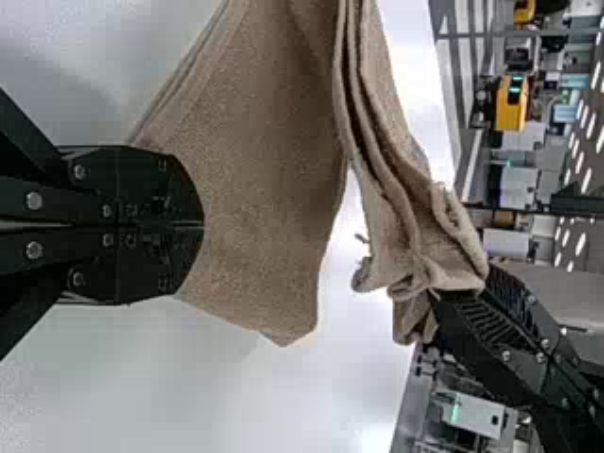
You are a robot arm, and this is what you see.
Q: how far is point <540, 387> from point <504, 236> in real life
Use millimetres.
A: Approx. 6915 mm.
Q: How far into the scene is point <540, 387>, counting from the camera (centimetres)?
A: Approx. 19.8 cm.
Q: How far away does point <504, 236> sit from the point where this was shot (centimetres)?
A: Approx. 634.2 cm.
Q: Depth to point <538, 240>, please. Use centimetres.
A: Approx. 677.1 cm.
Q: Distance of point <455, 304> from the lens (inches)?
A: Approx. 7.9 in.
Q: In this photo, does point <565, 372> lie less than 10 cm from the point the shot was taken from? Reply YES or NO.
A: NO.
